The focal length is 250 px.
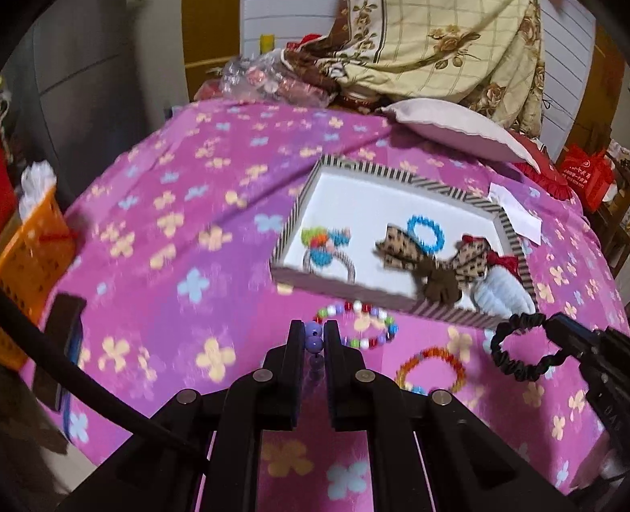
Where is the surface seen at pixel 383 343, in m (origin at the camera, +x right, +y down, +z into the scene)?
(0.066, 0.085, 0.222)

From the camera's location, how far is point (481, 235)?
13.29 inches

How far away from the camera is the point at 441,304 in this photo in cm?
21.3

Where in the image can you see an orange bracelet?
(431, 368)

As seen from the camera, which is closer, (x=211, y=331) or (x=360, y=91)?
(x=211, y=331)

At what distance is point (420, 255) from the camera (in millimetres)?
266

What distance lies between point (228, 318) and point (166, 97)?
1.569m

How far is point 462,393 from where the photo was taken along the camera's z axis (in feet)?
0.620

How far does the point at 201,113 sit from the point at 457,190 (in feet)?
2.098

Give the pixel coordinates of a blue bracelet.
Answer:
(426, 233)

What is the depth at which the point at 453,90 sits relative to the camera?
2.021 feet

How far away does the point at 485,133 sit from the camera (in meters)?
0.420

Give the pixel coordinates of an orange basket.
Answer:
[29, 252]

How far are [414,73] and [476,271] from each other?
2.804 feet

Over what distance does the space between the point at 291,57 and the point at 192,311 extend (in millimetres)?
924

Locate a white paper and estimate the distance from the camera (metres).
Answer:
(514, 213), 0.369 metres

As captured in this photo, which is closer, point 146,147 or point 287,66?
point 146,147

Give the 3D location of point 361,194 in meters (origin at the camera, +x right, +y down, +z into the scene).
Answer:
(0.071, -0.094, 0.367)

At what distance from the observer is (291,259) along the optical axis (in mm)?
279

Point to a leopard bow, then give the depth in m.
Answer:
[427,259], 0.258 m

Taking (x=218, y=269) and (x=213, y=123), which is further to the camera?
(x=213, y=123)

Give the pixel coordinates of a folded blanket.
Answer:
(436, 46)

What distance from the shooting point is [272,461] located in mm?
149
